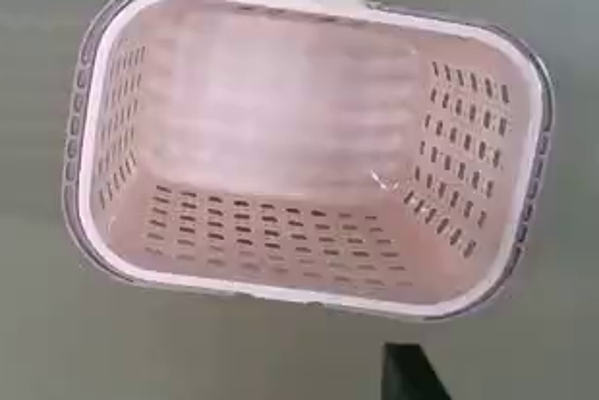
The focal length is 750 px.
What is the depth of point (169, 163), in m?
0.645
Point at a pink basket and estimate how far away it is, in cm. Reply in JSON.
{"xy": [310, 147], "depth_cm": 64.4}
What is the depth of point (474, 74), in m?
0.532
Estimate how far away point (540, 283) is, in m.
0.677
